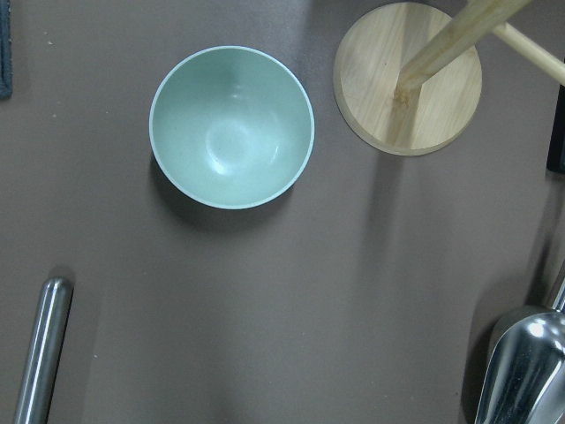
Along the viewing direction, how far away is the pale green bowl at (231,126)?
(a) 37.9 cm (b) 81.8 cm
(a)
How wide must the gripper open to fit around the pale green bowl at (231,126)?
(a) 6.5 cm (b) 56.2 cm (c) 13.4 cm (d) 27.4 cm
(c)
